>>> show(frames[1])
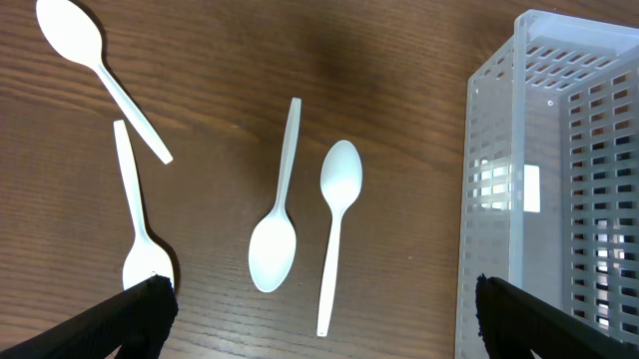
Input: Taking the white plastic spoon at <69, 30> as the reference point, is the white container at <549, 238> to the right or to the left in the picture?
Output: right
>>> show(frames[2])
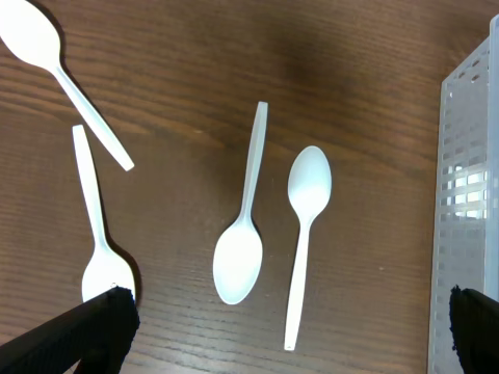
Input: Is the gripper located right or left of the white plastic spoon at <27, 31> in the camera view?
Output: right
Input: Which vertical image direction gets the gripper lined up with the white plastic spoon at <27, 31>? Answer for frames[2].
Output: up
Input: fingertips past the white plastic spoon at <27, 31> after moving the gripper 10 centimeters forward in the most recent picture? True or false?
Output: False
